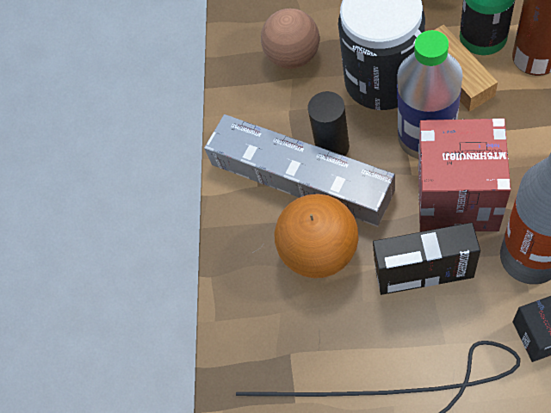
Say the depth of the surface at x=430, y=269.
about 69.3 cm
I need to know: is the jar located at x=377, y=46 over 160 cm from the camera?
no
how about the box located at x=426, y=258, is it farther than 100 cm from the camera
no
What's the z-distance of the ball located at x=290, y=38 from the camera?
about 81.8 cm
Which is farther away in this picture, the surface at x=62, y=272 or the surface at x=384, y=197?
the surface at x=62, y=272
